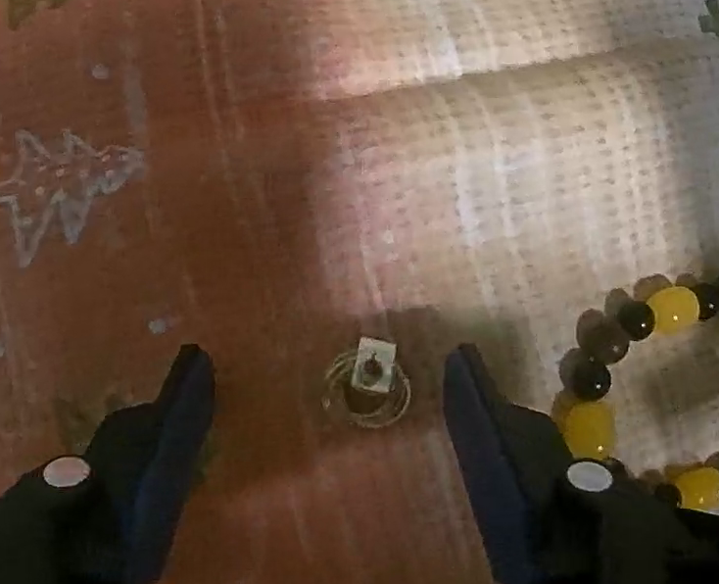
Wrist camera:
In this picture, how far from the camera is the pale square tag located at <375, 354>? around 12.7 cm
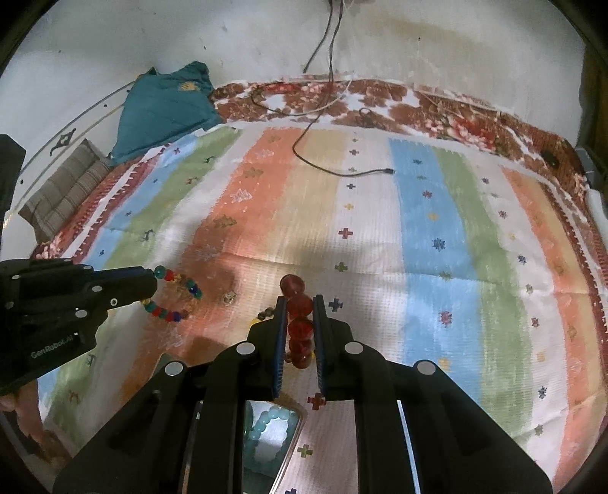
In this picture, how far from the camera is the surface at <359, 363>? around 7.0 cm
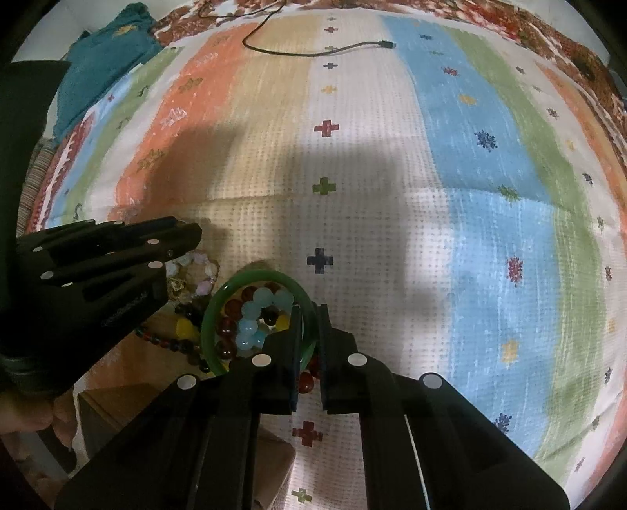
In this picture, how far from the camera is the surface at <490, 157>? around 14.7 cm
